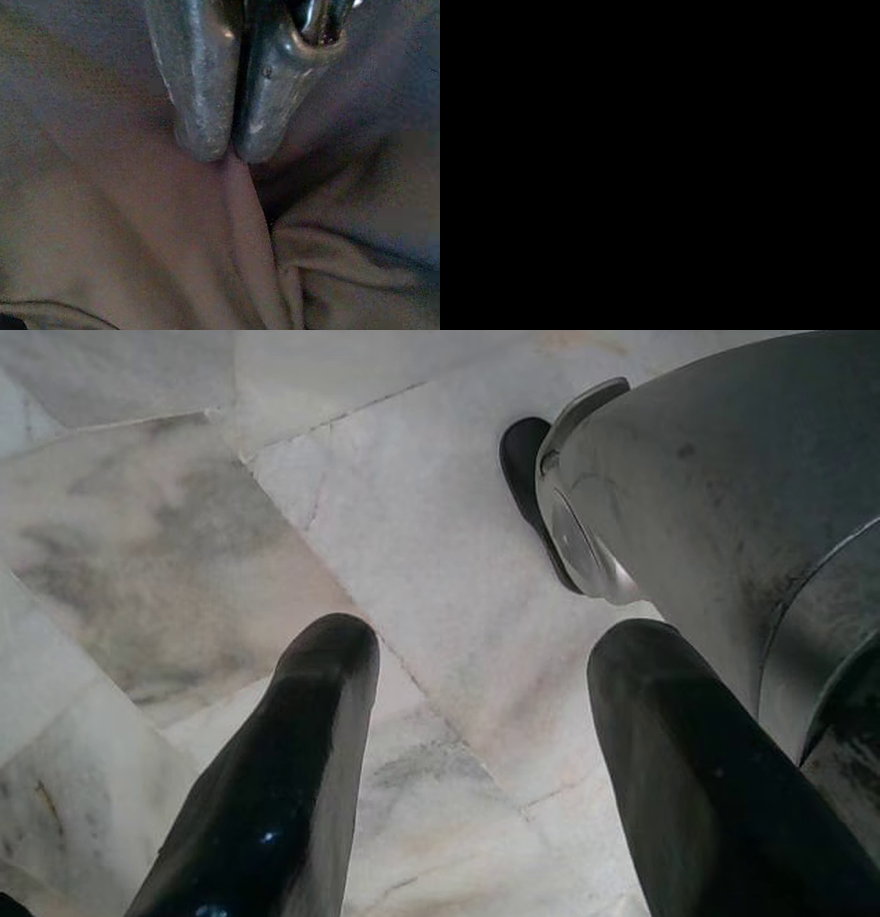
Depth ordering question: point (142, 282) in front of point (178, 49) relative to the camera?
A: No
B: Yes
A
point (278, 255) further from lens than point (181, 74)
A: Yes
B: No
A
Please compare point (171, 233) and point (264, 91) and say which is nearer to the camera.
A: point (171, 233)
B: point (264, 91)
B
Give me the range from the camera to the dark garment @ (170, 249).
A: 12 centimeters
B: 4 centimeters
C: 6 centimeters
D: 21 centimeters
A
Tell me the distance from the camera to point (212, 317).
A: 7 centimeters
B: 12 centimeters
C: 4 centimeters
B
